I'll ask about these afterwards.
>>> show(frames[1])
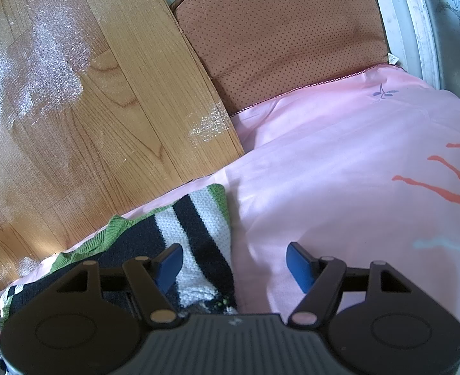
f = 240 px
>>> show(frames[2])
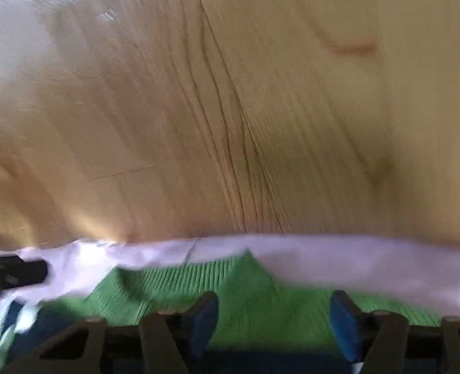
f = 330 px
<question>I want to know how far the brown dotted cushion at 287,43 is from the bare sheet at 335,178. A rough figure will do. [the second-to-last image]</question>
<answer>around 0.18 meters</answer>
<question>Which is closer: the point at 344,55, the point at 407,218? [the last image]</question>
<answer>the point at 344,55</answer>
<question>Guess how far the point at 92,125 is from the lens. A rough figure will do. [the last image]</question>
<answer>around 0.24 meters</answer>
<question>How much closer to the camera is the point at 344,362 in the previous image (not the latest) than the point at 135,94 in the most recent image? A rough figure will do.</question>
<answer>0.17 meters</answer>
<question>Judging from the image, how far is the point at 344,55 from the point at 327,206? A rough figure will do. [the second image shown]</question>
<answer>around 0.10 meters</answer>
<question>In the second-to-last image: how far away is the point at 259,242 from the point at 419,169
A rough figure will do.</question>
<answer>around 0.16 meters</answer>
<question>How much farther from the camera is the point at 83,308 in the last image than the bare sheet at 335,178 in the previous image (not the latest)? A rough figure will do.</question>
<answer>0.06 meters</answer>
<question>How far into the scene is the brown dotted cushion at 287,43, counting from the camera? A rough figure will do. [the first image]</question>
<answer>around 0.25 meters</answer>
